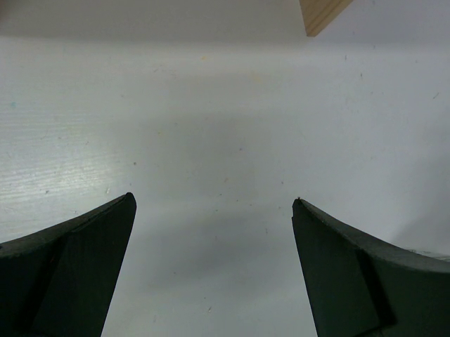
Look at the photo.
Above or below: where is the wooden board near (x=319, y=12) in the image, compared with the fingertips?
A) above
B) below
A

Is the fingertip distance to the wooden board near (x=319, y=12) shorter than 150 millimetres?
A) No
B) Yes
A

